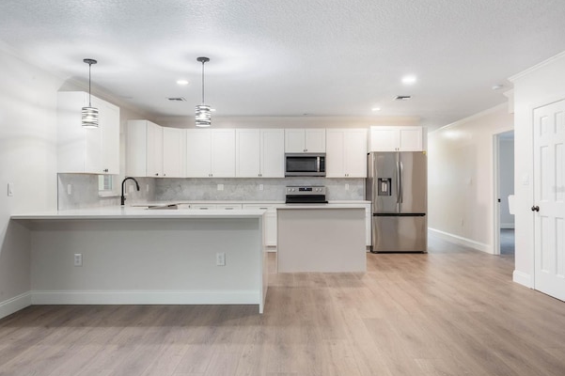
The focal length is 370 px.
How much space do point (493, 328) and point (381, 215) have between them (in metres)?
3.51

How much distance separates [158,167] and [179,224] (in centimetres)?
278

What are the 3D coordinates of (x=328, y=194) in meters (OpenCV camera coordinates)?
(0.87, 0.12, 6.95)

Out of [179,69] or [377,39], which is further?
[179,69]

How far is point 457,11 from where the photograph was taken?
8.72ft

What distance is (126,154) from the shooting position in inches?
223

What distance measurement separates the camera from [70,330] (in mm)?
2958

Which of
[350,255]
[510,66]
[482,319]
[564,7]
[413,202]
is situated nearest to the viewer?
[564,7]

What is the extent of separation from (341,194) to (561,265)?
3773mm

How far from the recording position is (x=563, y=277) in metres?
3.56

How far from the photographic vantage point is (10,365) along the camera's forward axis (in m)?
2.38

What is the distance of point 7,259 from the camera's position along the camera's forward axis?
3.36 m

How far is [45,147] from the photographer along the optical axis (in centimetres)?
381

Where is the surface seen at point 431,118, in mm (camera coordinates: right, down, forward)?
(2753, -1280, 6813)

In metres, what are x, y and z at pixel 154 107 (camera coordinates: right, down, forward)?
(-2.04, -1.29, 5.91)

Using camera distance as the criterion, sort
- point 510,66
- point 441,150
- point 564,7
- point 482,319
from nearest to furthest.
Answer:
point 564,7 → point 482,319 → point 510,66 → point 441,150

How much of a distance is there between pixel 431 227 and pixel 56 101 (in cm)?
783

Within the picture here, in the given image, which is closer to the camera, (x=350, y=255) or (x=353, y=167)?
(x=350, y=255)

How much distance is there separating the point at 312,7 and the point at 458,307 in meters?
2.90

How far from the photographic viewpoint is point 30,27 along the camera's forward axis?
114 inches

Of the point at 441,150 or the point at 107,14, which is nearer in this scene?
the point at 107,14

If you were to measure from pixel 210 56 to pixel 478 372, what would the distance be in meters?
3.33

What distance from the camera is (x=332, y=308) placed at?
3.43 m
